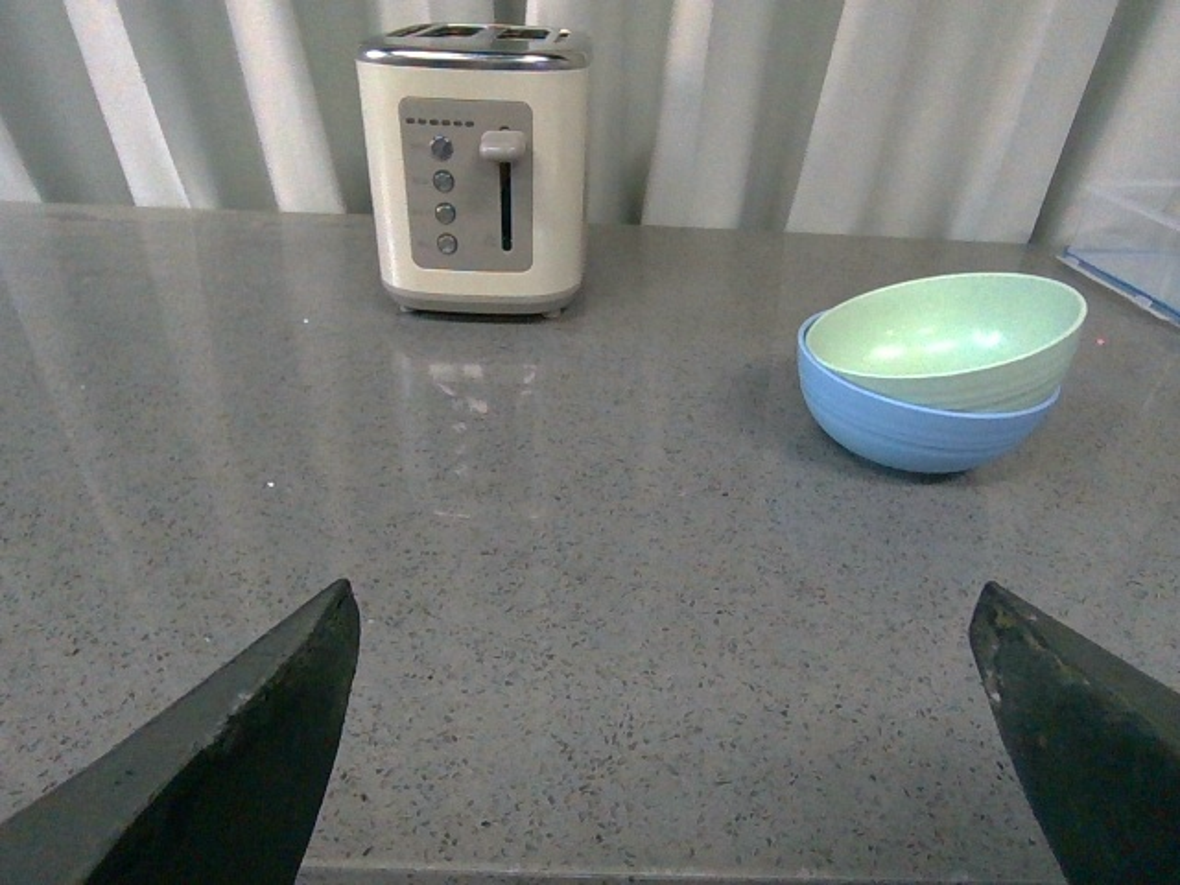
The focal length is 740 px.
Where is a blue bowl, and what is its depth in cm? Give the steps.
Position in the image: (898, 434)
Edge pixels: (799, 373), (1021, 442)
Size in the image = sqrt((1021 - 799)^2 + (442 - 373)^2) = 232 px
Actual size ≈ 11.3 cm
Depth = focal length * actual size / size in the image = 740 * 11.3 / 232 = 36.0 cm
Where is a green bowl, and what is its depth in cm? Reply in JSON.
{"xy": [965, 342], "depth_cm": 43.4}
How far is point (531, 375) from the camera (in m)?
0.481
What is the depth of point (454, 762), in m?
0.244
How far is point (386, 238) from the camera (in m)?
0.511
